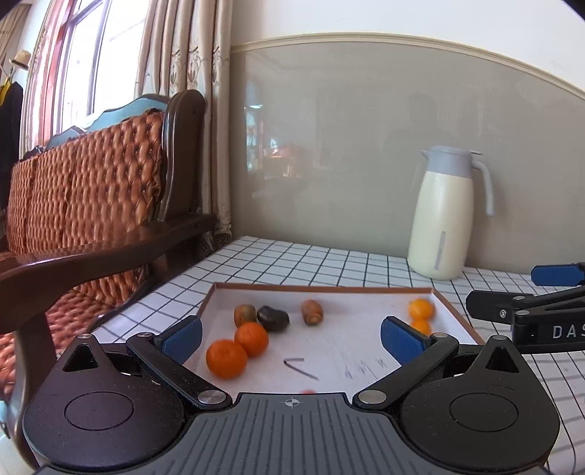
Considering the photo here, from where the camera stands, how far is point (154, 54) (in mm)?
599

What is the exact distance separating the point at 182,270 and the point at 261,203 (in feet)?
0.922

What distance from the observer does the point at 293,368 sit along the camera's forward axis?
288 millimetres

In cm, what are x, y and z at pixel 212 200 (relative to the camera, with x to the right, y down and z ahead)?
(-22.1, -14.6, 73.6)

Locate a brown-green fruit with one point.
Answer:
(244, 314)

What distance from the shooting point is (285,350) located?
0.318 meters

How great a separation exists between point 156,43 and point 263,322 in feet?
2.840

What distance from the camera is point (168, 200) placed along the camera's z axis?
0.602 metres

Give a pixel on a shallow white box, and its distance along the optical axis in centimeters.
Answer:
(322, 289), 38.2 centimeters

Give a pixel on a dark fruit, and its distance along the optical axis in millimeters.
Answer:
(273,319), 338 millimeters

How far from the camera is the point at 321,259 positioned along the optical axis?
0.609 m

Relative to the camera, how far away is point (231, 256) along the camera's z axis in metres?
0.601

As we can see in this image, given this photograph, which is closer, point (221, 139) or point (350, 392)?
point (350, 392)

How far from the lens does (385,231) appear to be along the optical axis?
665mm

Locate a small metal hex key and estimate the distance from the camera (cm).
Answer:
[303, 371], 28.4 cm

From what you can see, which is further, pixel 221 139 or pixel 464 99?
pixel 221 139

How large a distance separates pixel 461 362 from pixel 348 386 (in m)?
0.208

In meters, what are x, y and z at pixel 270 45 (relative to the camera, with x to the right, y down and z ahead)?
(-0.060, -0.571, 0.595)

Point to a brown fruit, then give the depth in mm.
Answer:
(312,311), 361 mm

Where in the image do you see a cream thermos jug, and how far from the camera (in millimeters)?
[448, 214], 472 millimeters

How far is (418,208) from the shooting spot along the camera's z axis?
526 millimetres

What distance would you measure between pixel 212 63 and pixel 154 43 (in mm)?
241

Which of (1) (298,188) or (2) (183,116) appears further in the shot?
(1) (298,188)
